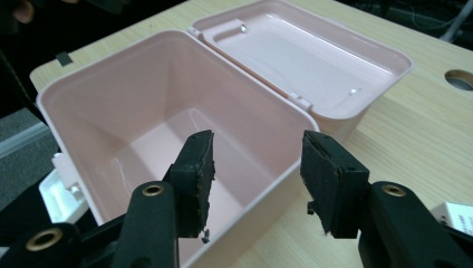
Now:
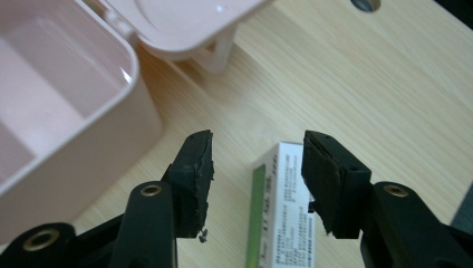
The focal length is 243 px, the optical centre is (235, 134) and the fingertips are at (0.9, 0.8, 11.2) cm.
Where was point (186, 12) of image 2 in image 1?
[327, 95]
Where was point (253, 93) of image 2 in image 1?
[372, 164]
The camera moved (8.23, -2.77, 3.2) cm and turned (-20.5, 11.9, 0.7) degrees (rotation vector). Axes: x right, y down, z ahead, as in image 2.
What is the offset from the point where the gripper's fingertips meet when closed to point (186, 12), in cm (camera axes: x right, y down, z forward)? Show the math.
Match in image 1: (327, 95)
Lens distortion: small
With the camera's turn undone = (327, 95) rotated by (20.5, -11.9, -0.7) degrees = (279, 0)
Parallax in x = 279 − 186 = 93 px
Pixels from centre = 279 − 235 = 44 px
Depth = (focal length × move right − pixels from centre × move ahead) ÷ parallax = (243 × 8.23 − 44 × 3.2) ÷ 93 = (1999.89 − 140.8) ÷ 93 = 1859.09 ÷ 93 = 20.0 cm
Right of the camera = (x − centre x) × depth ÷ focal length = (186 − 235) × 20.0 ÷ 243 = -4.0 cm
Down from the camera = (y − centre y) × depth ÷ focal length = (12 − 134) × 20.0 ÷ 243 = -10.0 cm
Offset = (right, down, depth) − fingertips = (-4.0, -10.0, 20.0) − (0.9, 0.8, 11.2) = (-4.9, -10.8, 8.8) cm
Would closing now pinch that exact spot? no
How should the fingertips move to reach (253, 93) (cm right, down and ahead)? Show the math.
Match in image 1: (372, 164)
Lens distortion: small
With the camera's turn undone = (372, 164) rotated by (20.5, -11.9, -0.7) degrees = (313, 75)
Parallax in x = 313 − 253 = 60 px
Pixels from centre = 313 − 235 = 78 px
Depth = (focal length × move right − pixels from centre × move ahead) ÷ parallax = (243 × 8.23 − 78 × 3.2) ÷ 60 = (1999.89 − 249.6) ÷ 60 = 1750.29 ÷ 60 = 29.2 cm
Right of the camera = (x − centre x) × depth ÷ focal length = (253 − 235) × 29.2 ÷ 243 = 2.2 cm
Down from the camera = (y − centre y) × depth ÷ focal length = (93 − 134) × 29.2 ÷ 243 = -4.9 cm
Offset = (right, down, depth) − fingertips = (2.2, -4.9, 29.2) − (0.9, 0.8, 11.2) = (1.3, -5.7, 18.0) cm
Would closing now pinch that exact spot? no
